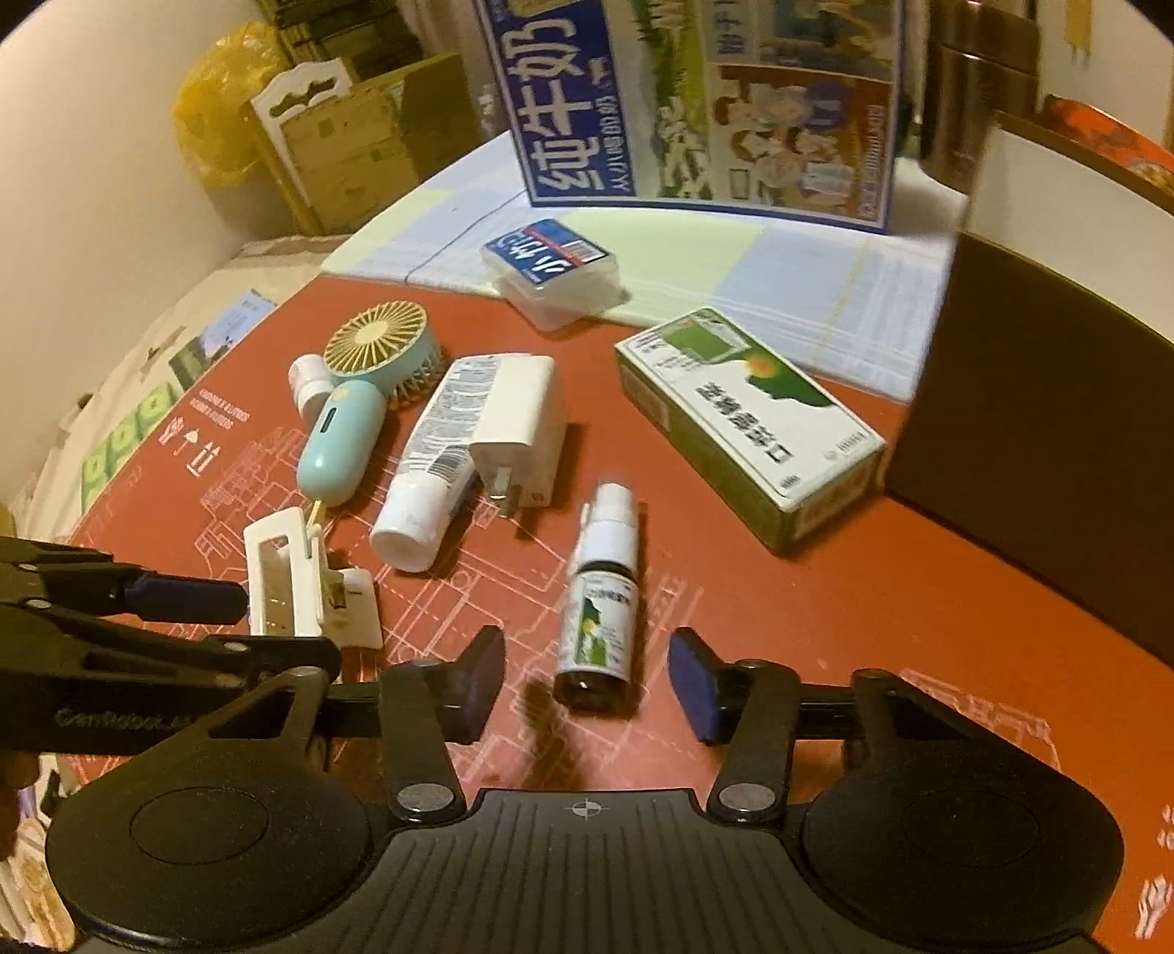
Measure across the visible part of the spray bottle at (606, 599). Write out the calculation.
True size ≈ 2.5 cm
Opposite edges: (565, 594), (639, 603)
Size in the image = sqrt((639 - 565)^2 + (603 - 594)^2) = 75 px
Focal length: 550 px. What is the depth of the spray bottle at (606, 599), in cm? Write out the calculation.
Depth = focal length * true size / size in the image = 550 * 2.5 / 75 = 18.3 cm
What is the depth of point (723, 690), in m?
0.096
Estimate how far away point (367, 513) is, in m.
0.244
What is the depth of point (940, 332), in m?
0.138
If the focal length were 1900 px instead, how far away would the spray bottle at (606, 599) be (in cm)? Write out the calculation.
Depth = focal length * true size / size in the image = 1900 * 2.5 / 75 = 63.3 cm
